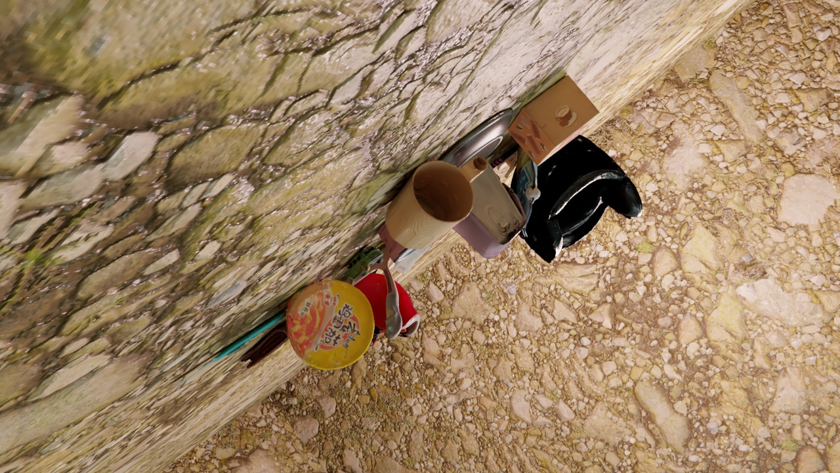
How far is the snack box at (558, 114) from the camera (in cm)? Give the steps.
Edges: (519, 145), (584, 93)
Physical span ≈ 12.9 cm
Apparent span = sqrt((584 - 519)^2 + (145 - 93)^2) = 83 px
Focal length ≈ 600 px
Distance from the camera = focal length * physical span / apparent span = 600 * 12.9 / 83 = 93.3 cm
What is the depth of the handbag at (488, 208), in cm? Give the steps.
Edges: (507, 187), (460, 236)
Physical span ≈ 12.2 cm
Apparent span = sqrt((507 - 460)^2 + (236 - 187)^2) = 68 px
Distance from the camera = focal length * physical span / apparent span = 600 * 12.2 / 68 = 107.6 cm
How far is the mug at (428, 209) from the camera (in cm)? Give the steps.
Edges: (480, 157), (411, 249)
Physical span ≈ 14.9 cm
Apparent span = sqrt((480 - 411)^2 + (249 - 157)^2) = 115 px
Distance from the camera = focal length * physical span / apparent span = 600 * 14.9 / 115 = 77.7 cm
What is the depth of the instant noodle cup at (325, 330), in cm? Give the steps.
Edges: (330, 279), (330, 369)
Physical span ≈ 14.6 cm
Apparent span = 369 - 279 = 90 px
Distance from the camera = focal length * physical span / apparent span = 600 * 14.6 / 90 = 97.3 cm
